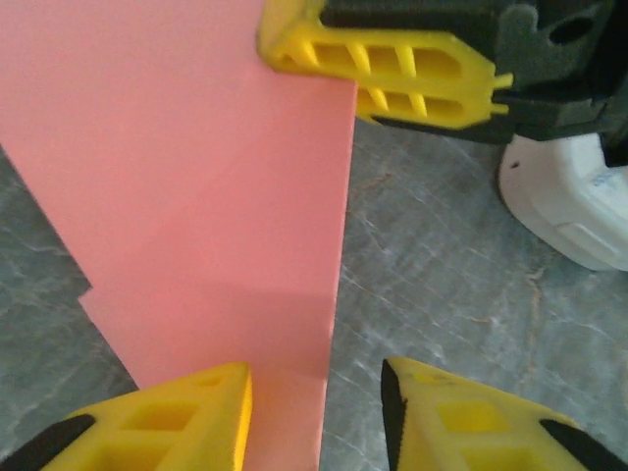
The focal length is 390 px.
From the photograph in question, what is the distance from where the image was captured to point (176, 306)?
117 mm

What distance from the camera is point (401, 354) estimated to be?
5.98 inches

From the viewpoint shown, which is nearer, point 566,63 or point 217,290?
point 566,63

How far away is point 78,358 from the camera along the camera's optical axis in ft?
0.378

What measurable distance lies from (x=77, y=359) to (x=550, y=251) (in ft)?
0.710

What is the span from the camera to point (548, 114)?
8.0cm

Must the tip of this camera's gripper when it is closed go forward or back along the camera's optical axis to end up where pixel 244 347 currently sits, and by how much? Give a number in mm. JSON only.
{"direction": "forward", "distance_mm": 18}

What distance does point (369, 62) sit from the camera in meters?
0.088

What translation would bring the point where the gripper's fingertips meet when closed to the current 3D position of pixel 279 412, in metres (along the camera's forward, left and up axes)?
(0.016, 0.010, -0.016)

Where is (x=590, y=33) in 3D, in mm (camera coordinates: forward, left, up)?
(64, -47, 34)

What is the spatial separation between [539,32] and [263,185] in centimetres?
7.3

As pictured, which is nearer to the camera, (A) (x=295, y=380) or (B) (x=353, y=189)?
(A) (x=295, y=380)

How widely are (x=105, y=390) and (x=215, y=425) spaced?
6.3 cm

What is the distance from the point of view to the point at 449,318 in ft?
0.543

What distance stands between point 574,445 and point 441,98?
0.247ft

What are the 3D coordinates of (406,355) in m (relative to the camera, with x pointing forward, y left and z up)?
(0.153, -0.039, -0.047)

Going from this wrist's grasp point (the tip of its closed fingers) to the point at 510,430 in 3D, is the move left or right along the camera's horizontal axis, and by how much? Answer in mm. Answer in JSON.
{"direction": "right", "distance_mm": 31}

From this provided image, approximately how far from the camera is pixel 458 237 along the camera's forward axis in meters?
0.182

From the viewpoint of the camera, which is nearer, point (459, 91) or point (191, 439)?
point (191, 439)

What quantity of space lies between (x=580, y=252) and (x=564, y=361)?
0.179 ft

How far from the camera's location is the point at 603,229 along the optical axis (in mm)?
170

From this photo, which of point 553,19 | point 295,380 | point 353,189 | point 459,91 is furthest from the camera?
point 353,189

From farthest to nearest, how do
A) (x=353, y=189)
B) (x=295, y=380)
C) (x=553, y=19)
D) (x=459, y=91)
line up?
(x=353, y=189) → (x=295, y=380) → (x=459, y=91) → (x=553, y=19)

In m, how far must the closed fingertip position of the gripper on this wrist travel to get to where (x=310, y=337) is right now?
0.015

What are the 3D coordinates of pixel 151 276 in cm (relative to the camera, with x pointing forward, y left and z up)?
(12.0, 4.9, -1.2)

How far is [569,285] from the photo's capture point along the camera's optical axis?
0.197 m

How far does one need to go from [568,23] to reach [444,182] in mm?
130
